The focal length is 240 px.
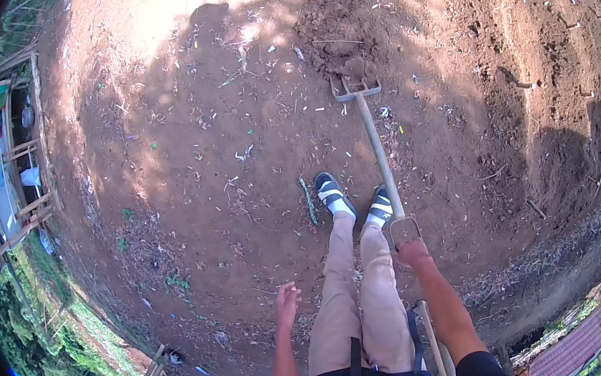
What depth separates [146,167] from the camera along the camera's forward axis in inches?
46.40

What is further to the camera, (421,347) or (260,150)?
(260,150)

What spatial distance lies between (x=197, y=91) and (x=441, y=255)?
1507 mm

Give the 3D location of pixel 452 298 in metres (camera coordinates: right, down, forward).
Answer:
(0.279, 0.214, 0.354)

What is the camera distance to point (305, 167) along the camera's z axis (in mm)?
1093

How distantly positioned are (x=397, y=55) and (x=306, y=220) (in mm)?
878

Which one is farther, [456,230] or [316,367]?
[456,230]

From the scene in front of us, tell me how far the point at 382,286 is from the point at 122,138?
5.266 feet

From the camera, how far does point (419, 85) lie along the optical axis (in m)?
0.83

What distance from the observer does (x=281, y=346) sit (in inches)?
19.02

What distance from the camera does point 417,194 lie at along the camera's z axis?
99.0 cm

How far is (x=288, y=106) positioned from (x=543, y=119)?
134.8cm

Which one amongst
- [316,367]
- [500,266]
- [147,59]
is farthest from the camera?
[500,266]

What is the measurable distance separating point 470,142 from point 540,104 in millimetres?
553

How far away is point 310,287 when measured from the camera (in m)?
1.37

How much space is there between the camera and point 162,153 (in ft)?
3.78

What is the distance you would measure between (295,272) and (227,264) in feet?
1.36

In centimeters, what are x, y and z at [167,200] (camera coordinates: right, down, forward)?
(-76.4, 7.4, 123.0)

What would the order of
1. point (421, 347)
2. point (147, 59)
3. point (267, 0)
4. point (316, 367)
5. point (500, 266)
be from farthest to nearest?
point (500, 266) → point (147, 59) → point (267, 0) → point (316, 367) → point (421, 347)

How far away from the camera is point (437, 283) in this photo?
0.42 meters

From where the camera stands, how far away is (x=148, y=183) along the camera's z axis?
3.995ft

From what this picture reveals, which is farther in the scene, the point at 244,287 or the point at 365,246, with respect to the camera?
the point at 244,287

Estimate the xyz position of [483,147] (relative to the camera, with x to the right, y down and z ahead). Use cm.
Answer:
(80.8, -18.1, 83.3)
